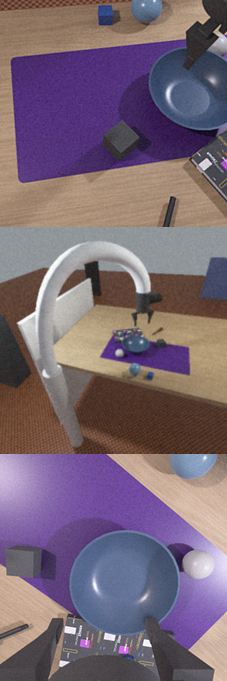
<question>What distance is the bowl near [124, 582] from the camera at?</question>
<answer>329 mm</answer>
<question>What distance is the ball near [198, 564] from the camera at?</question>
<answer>289 mm</answer>
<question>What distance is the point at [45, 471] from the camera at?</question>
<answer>290 mm</answer>
